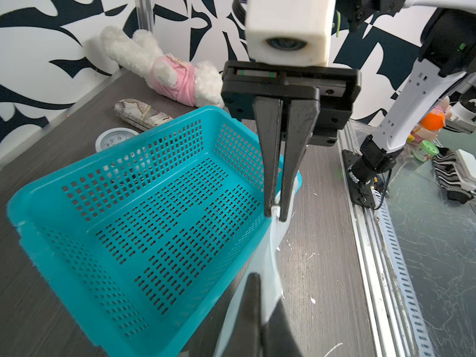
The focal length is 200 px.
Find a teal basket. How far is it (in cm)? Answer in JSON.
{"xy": [141, 227], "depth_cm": 35.4}
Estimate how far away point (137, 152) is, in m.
0.347
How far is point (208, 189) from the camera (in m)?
0.436
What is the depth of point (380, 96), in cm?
73.4
